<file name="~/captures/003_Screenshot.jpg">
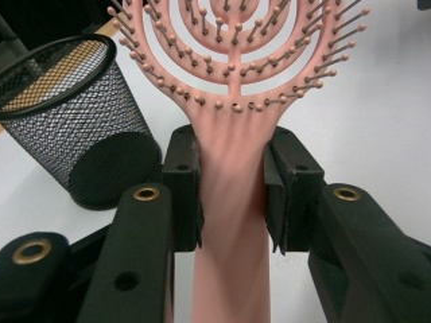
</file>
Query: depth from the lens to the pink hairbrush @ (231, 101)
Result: 93mm
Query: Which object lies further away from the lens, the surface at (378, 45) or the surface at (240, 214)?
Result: The surface at (378, 45)
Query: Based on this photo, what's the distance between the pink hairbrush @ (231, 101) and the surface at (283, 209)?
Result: 37mm
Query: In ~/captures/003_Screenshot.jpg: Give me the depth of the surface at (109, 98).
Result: 179mm
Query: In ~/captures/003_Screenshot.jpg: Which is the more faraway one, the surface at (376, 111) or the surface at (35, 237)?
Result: The surface at (376, 111)
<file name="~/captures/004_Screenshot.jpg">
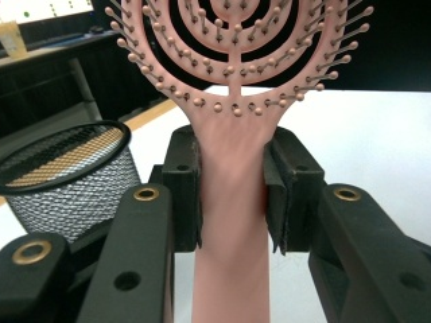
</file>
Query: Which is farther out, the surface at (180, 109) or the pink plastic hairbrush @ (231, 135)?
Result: The surface at (180, 109)
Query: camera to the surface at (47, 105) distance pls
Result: 1621mm
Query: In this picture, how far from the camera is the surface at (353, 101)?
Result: 423mm
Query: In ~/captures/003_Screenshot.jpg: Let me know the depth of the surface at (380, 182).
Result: 191mm
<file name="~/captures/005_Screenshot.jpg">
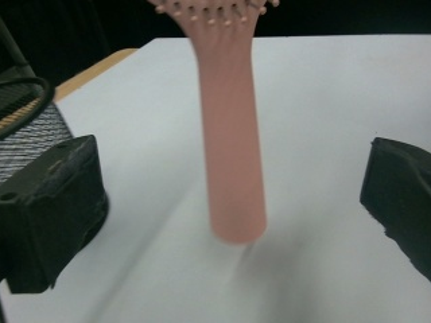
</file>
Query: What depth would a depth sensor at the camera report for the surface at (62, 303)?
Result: 172mm
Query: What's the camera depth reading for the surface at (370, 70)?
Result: 338mm
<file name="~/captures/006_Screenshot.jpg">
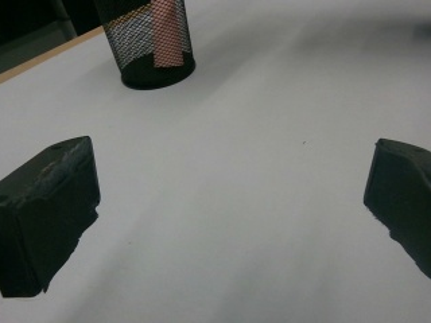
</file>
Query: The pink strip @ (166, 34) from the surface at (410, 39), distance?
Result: 257mm
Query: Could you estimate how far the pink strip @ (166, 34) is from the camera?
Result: 277mm
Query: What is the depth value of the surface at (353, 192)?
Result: 174mm
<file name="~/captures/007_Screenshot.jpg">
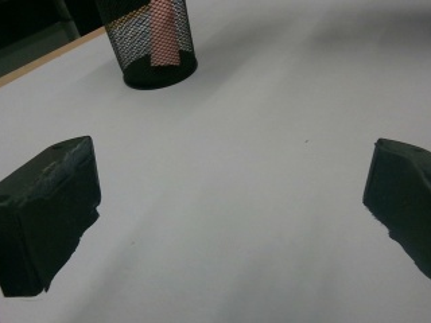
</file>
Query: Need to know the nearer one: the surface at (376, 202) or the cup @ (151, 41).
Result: The surface at (376, 202)
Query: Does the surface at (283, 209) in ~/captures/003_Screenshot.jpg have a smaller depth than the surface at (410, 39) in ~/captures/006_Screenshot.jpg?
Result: Yes
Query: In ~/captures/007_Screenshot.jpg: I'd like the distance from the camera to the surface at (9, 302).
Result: 149mm
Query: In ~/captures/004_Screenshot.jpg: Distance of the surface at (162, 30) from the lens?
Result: 86mm
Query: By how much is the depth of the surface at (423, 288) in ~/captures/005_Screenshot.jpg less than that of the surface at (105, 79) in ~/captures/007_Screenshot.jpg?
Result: 182mm
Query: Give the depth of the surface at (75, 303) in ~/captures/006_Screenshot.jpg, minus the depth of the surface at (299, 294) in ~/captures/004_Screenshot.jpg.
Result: -39mm
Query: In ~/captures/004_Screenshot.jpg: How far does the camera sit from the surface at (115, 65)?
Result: 1736mm
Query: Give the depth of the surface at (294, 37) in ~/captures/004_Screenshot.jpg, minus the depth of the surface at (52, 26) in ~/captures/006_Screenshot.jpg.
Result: -1542mm
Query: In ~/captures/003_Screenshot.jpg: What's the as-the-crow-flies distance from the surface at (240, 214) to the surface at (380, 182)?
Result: 138mm
